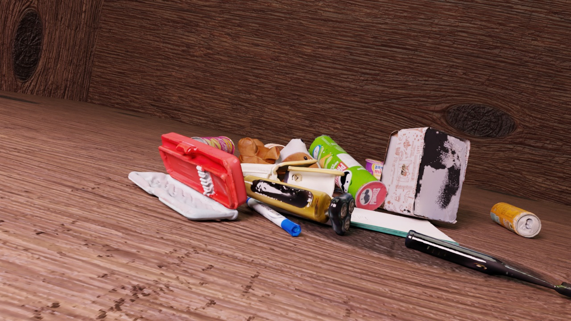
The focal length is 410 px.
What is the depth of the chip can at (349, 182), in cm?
89.8
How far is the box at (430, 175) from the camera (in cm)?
86.6
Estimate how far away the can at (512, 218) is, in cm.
99.0
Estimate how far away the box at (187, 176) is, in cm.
58.0
